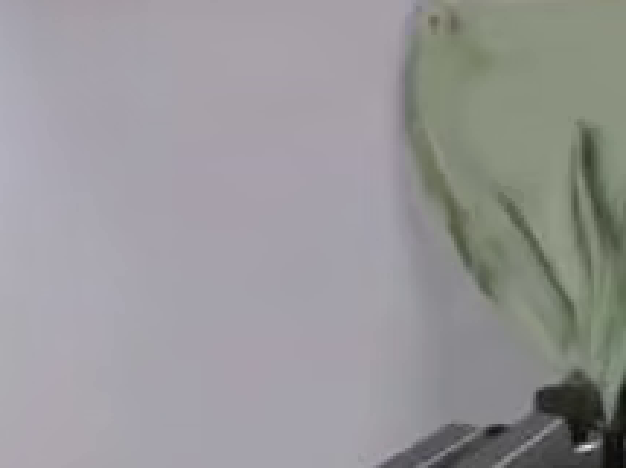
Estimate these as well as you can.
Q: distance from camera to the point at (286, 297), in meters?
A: 0.34 meters
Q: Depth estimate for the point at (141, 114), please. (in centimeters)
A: 46 centimeters
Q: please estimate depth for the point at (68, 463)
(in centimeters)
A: 30 centimeters
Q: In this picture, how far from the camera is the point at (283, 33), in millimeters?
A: 506 millimeters
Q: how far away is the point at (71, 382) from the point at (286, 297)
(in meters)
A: 0.07 meters
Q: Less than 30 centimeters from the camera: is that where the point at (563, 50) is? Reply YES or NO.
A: NO
